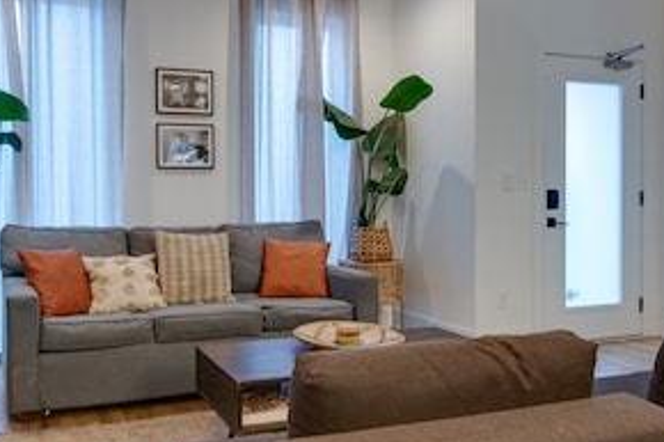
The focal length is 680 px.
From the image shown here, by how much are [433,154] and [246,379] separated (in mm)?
2903

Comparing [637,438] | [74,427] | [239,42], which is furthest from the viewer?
[239,42]

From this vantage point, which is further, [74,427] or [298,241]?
[298,241]

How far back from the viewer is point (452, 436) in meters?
1.23

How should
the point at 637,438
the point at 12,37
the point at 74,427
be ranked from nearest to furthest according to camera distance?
the point at 637,438 → the point at 74,427 → the point at 12,37

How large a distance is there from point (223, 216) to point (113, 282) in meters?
1.39

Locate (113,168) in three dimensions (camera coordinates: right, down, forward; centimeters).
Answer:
(-150, -36, 449)

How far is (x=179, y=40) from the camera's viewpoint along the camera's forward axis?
4733 millimetres

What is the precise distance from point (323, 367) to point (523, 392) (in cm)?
43

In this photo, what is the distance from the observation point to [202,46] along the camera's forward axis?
4.81 m

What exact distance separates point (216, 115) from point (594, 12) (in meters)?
2.82

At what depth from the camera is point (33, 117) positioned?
4.22 meters

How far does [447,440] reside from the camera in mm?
1210

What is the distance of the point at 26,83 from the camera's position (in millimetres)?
4189

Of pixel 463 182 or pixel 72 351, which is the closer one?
pixel 72 351

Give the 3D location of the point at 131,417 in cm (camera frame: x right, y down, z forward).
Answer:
(-100, 97, 334)

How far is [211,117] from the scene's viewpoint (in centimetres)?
485

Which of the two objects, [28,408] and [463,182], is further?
[463,182]

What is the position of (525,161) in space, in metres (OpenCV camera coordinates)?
(1.31, -0.42, 4.89)

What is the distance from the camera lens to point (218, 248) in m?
4.10

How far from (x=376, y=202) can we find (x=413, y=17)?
1449 millimetres

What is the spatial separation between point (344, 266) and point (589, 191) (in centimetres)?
194

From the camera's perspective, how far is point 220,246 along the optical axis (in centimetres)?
412
